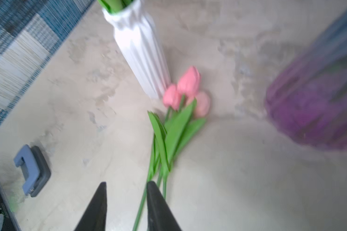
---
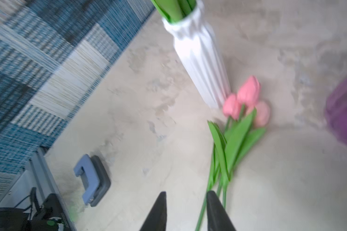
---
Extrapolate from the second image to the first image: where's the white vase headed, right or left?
Left.
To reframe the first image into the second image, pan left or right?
Left.
